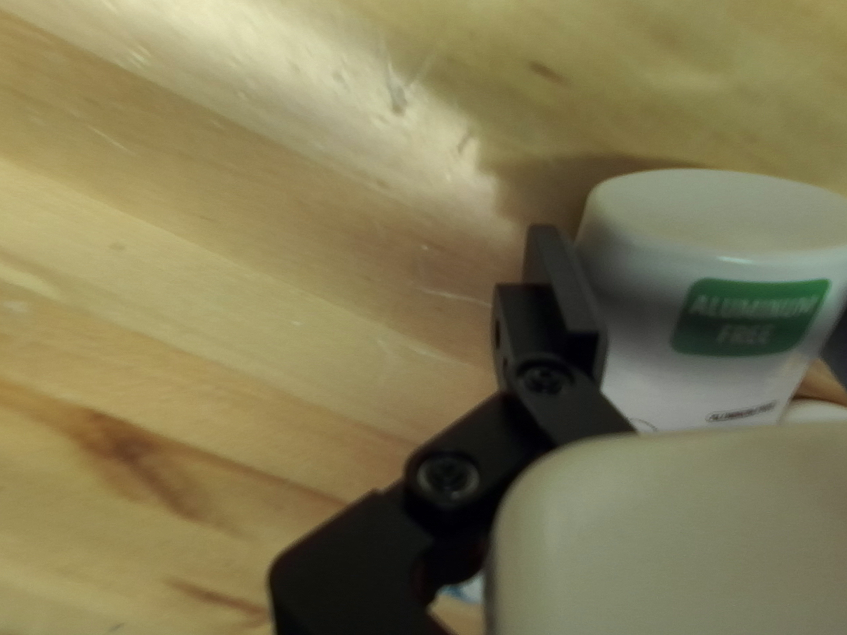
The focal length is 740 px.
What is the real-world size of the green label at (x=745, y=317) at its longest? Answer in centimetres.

2.5 centimetres

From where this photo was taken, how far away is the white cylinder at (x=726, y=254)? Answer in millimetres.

128 millimetres

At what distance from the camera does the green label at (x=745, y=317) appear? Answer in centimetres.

13.3 centimetres

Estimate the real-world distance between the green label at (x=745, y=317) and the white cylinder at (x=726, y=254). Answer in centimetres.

1.3 centimetres

